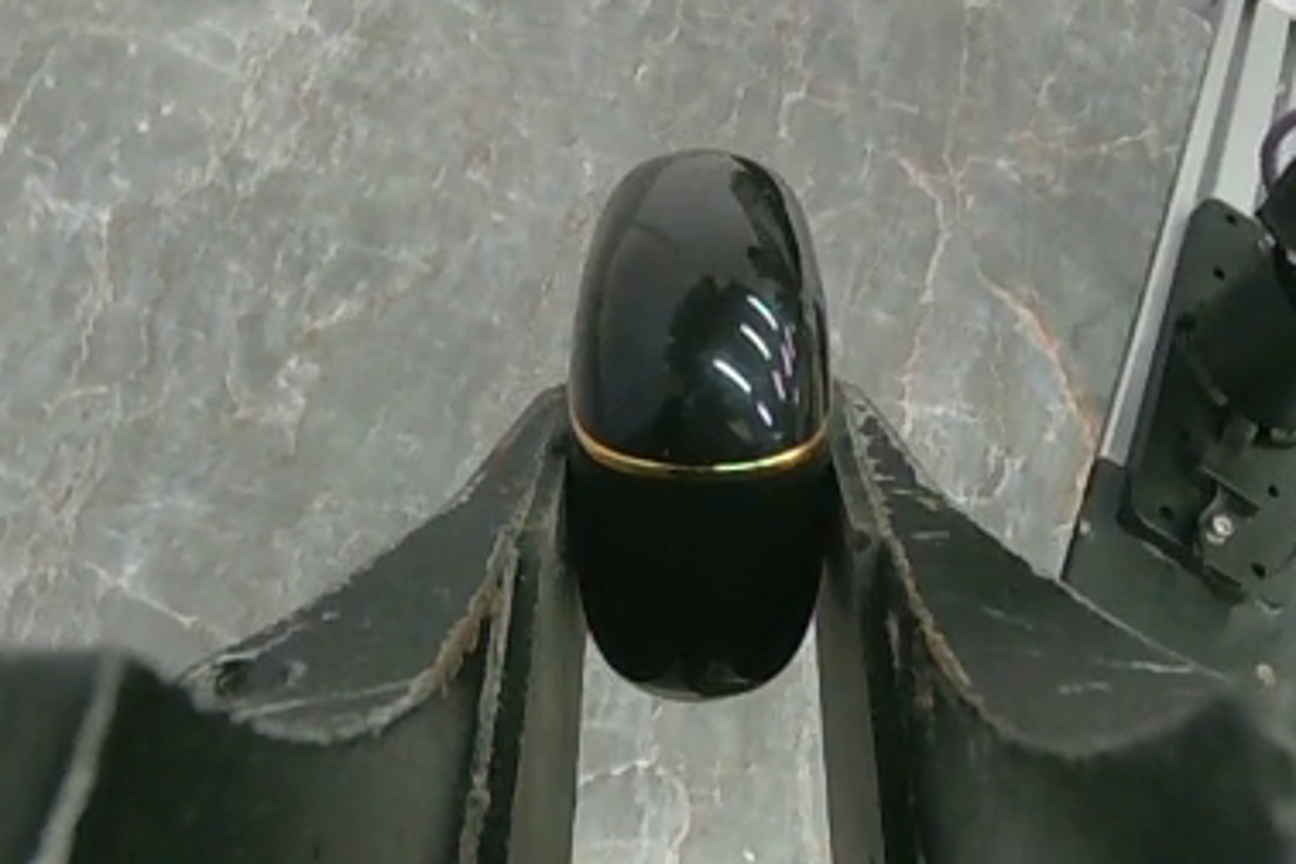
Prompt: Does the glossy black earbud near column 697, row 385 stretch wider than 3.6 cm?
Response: Nope

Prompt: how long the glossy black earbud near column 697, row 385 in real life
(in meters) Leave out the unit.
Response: 0.052

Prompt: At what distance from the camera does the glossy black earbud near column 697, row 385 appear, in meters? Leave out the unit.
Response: 0.116

